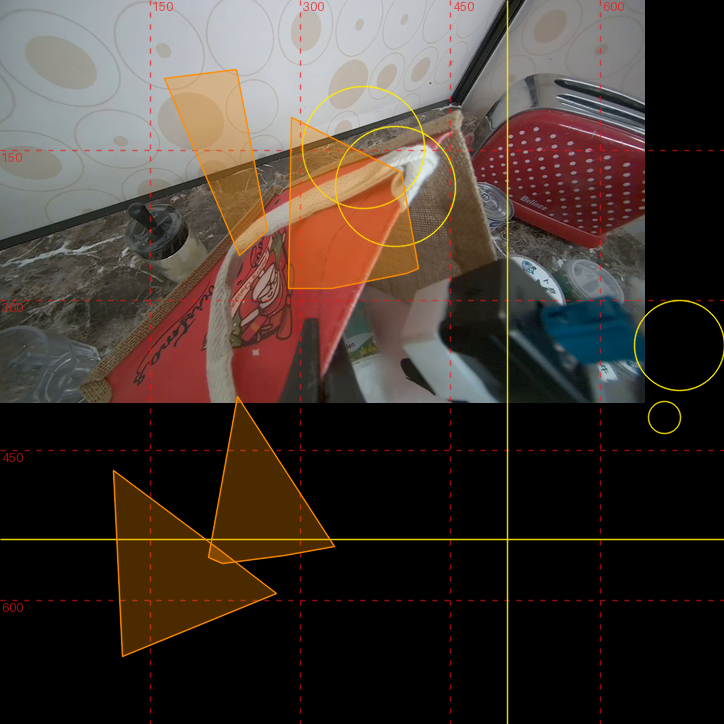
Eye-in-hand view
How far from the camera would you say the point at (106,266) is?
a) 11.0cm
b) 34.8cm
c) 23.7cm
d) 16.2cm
b)
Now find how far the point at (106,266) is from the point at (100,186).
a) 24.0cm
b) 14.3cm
b)
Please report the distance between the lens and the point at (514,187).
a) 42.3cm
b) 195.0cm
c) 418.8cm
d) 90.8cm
a)
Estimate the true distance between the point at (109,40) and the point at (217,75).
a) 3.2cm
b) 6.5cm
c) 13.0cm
c)
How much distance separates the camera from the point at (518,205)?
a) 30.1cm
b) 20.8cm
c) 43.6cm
c)
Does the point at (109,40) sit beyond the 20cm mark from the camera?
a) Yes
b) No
a)
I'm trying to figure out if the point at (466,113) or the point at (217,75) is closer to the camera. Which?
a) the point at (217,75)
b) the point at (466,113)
a)
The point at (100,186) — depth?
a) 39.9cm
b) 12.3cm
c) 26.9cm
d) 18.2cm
a)
